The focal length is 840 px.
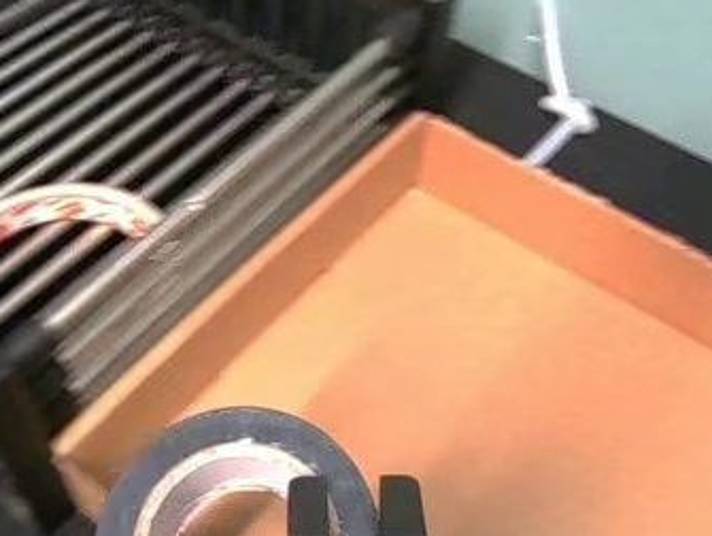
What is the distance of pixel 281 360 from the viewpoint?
1.032 feet

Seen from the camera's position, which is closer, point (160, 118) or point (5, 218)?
point (5, 218)

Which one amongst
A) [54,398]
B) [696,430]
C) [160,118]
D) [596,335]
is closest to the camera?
[54,398]

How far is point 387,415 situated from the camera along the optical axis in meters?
0.302

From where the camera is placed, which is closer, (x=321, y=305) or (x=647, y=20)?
(x=321, y=305)

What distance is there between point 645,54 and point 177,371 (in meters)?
0.265

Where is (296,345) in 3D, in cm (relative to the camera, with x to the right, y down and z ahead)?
(-2.3, 2.9, 31.9)

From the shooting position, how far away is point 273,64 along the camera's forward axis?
0.403m

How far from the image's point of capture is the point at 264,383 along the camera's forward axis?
307 millimetres

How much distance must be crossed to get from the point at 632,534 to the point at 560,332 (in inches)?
3.20

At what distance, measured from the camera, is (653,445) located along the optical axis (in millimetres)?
300

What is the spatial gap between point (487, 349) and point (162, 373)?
124 millimetres

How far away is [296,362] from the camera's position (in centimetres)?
31.4

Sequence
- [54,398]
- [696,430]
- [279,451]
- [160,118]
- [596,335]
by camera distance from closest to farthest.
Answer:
[279,451] < [54,398] < [696,430] < [596,335] < [160,118]

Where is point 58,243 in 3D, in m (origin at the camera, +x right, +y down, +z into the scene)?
(-0.123, -0.010, 0.341)

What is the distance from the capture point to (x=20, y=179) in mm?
351

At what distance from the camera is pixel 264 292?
11.96 inches

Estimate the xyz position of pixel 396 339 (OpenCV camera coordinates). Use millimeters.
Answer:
(15, 27, 323)

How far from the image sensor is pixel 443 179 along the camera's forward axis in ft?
1.197

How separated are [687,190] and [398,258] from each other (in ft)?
0.464

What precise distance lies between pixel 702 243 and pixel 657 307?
2.00 inches

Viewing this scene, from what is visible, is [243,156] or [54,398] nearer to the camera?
[54,398]

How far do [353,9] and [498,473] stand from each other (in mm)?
199
